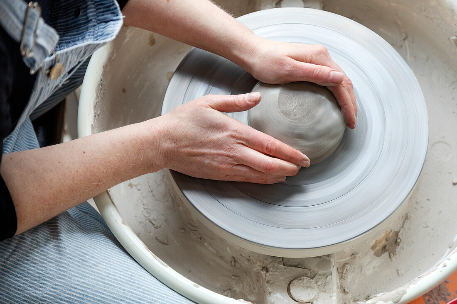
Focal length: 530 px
object length the lump of grey clay @ (300, 117): 108mm
the metal wheel disc @ (333, 179) width, estimated: 294mm
distance from the lump of grey clay @ (300, 117) to the metal wheel disc @ (333, 179): 86mm
the lump of grey clay @ (300, 117) observed depth: 559mm
